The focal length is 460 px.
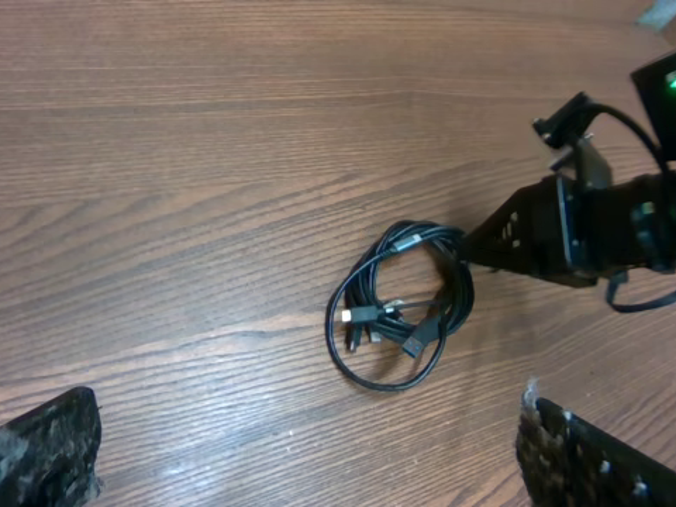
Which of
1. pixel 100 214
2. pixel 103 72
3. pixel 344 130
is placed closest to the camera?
pixel 100 214

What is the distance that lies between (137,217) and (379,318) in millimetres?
202

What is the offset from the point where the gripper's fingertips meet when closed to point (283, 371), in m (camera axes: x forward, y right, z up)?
(0.240, -0.034, -0.053)

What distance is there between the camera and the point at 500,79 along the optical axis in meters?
0.61

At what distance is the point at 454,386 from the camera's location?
38.3 cm

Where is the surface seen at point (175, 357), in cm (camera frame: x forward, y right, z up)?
(31.1, -11.3, -7.2)

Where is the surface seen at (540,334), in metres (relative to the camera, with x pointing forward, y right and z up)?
(0.443, 0.191, -0.077)

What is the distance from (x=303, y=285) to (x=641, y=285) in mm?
405

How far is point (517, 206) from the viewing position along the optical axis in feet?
1.12

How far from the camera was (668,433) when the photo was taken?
448mm

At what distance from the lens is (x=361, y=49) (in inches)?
21.07

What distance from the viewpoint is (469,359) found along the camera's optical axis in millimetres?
400

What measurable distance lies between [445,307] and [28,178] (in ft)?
1.13

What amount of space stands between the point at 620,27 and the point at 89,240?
36.80 inches

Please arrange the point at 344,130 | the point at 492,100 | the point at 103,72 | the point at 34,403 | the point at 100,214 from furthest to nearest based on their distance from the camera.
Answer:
the point at 492,100 → the point at 344,130 → the point at 103,72 → the point at 100,214 → the point at 34,403

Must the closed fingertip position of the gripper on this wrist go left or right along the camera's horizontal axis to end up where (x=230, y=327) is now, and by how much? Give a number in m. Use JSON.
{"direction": "left", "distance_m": 0.074}

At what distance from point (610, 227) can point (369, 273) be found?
17.5 centimetres

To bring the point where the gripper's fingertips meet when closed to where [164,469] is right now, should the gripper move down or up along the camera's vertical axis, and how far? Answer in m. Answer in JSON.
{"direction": "down", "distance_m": 0.101}

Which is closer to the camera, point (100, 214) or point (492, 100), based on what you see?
point (100, 214)

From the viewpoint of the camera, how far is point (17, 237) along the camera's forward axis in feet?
1.00

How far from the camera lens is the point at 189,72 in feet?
1.40

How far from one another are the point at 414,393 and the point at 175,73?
0.35 m

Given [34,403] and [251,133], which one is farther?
[251,133]

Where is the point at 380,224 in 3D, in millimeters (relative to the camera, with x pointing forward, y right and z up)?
(430, 39, 27)

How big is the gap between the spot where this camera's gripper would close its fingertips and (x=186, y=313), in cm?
25.4

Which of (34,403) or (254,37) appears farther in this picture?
(254,37)

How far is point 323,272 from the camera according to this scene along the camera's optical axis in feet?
1.26
